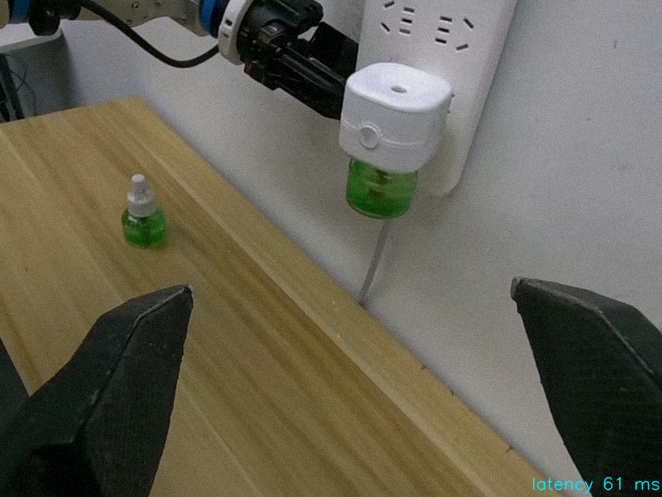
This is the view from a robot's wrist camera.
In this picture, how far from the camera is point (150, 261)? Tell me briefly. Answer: In camera coordinates, point (150, 261) has a depth of 48.8 cm.
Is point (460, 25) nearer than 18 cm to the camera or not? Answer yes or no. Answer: No
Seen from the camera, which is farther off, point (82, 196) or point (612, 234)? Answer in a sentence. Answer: Out of point (82, 196) and point (612, 234), the one further from the camera is point (82, 196).
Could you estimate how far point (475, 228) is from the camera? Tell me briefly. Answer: From the lens, point (475, 228) is about 35.2 cm away.
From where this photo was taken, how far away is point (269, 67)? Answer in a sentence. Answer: As far as I can tell, point (269, 67) is 31.7 cm from the camera.
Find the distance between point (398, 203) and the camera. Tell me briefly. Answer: The photo places point (398, 203) at a depth of 28.4 cm.
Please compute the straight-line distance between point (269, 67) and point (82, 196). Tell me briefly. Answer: The Euclidean distance from point (269, 67) to point (82, 196) measures 34.3 cm.
